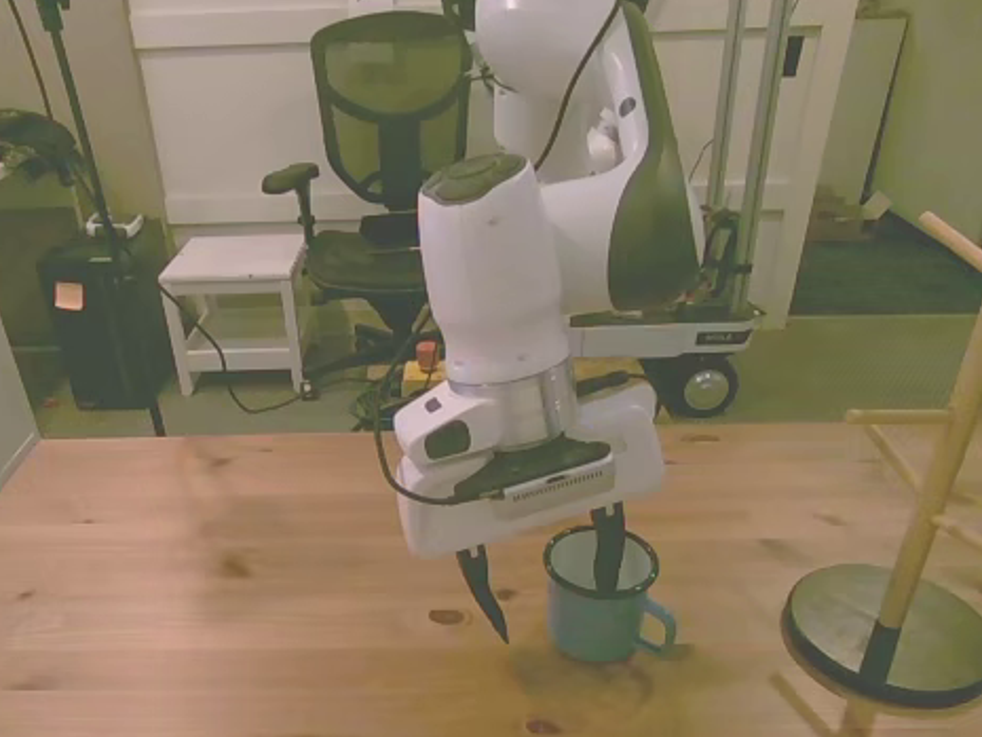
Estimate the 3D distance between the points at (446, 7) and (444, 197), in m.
0.434
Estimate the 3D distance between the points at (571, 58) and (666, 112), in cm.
10.2
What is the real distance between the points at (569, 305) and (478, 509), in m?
0.161
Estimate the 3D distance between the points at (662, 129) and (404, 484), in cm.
30.7
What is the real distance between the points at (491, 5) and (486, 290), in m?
0.305
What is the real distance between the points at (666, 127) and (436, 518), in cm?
31.8
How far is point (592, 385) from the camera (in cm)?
59.4
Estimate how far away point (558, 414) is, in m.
0.561
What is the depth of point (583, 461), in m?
0.603
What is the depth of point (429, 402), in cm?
59.5
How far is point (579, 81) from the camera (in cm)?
65.9
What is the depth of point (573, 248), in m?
0.567
